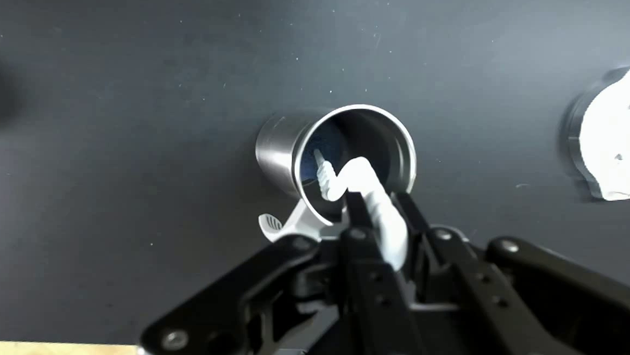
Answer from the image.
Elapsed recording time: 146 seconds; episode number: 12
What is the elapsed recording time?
The elapsed recording time is 146 seconds.
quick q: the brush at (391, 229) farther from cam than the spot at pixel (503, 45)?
No
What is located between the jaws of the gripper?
A slender white object is located between the jaws of the gripper.
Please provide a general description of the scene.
A black robotic gripper is positioned over a dark, flat surface and holds a slender white object above an open metallic cup. Another white object lies beside the cup, and part of a white item with a dark edge is visible at the right side of the view.
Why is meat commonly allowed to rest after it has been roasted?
Resting roasted meat helps it retain more of its juices when it is carved.
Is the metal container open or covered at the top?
The metal container is open at the top.
